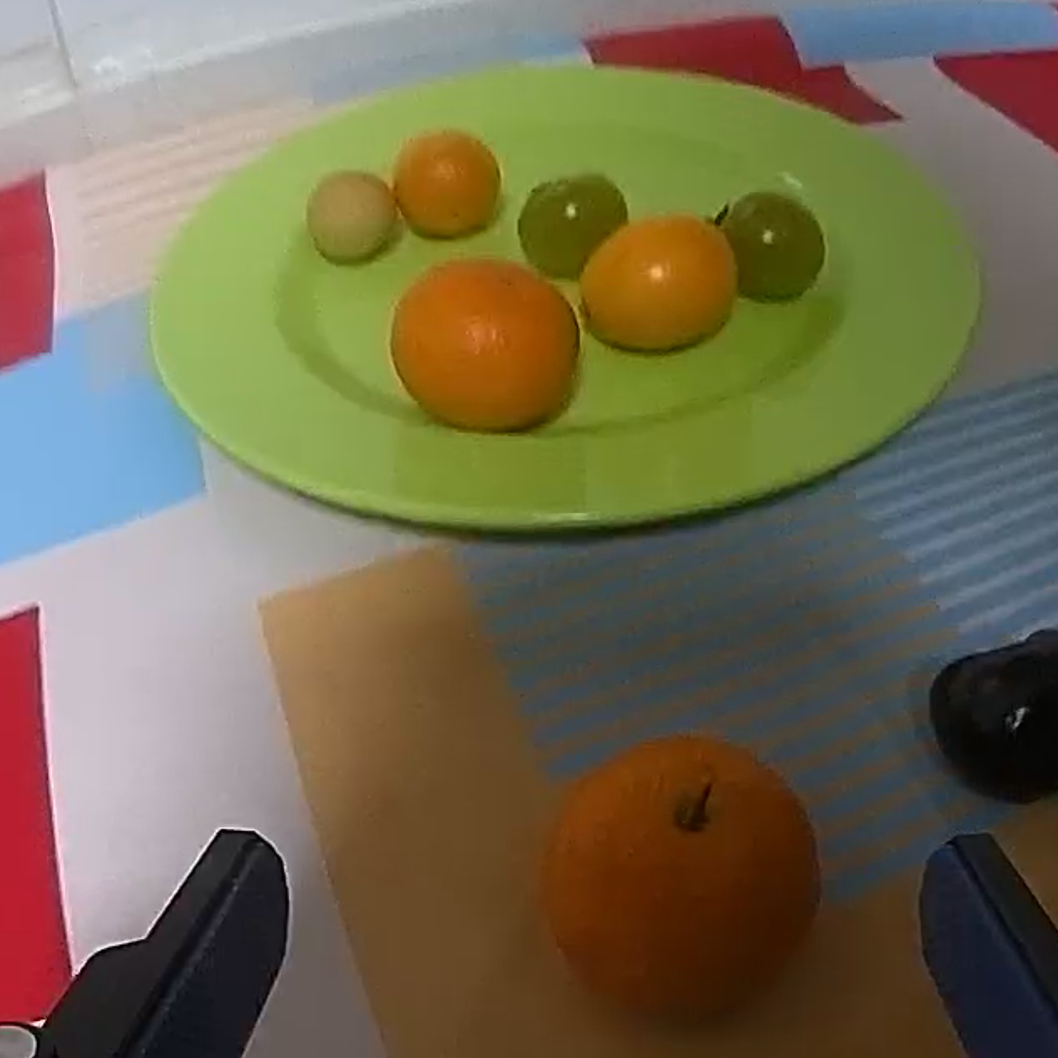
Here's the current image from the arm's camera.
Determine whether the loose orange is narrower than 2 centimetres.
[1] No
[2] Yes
1
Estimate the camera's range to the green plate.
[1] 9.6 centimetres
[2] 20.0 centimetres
2
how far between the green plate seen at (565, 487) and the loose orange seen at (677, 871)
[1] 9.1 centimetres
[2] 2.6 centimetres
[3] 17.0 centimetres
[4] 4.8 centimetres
1
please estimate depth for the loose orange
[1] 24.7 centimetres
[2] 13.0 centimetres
2
